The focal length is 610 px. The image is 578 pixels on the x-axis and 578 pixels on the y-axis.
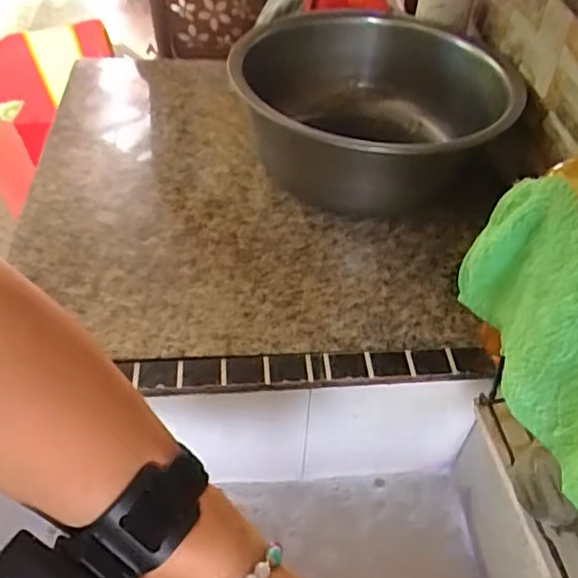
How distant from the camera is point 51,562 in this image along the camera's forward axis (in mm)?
277

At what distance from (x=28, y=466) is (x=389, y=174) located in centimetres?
45.8

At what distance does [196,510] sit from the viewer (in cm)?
29.5

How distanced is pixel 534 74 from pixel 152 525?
651 mm

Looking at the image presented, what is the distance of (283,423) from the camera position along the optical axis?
0.618 metres

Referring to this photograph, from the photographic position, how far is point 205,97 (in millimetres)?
904

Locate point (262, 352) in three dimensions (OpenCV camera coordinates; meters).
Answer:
(-0.025, 0.061, 0.588)

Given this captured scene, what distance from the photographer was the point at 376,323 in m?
0.623

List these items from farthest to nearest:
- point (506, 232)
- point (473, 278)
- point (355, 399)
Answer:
point (355, 399) > point (473, 278) > point (506, 232)

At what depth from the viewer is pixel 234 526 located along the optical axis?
303mm

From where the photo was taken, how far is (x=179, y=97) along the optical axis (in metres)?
0.901

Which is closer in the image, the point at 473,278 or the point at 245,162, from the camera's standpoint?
the point at 473,278

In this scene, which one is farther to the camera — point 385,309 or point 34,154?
point 34,154

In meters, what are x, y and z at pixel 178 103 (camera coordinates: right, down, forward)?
(-0.164, -0.274, 0.896)

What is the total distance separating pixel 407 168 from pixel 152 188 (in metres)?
0.319

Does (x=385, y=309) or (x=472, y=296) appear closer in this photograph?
(x=472, y=296)

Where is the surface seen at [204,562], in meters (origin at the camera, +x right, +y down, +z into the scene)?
(-0.041, 0.132, 0.294)

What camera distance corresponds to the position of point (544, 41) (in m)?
0.681

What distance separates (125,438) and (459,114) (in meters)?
0.734

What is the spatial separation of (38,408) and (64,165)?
563 mm

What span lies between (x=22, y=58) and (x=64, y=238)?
25.04 inches

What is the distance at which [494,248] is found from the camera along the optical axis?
388 mm

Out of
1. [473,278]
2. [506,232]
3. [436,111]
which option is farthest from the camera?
[436,111]
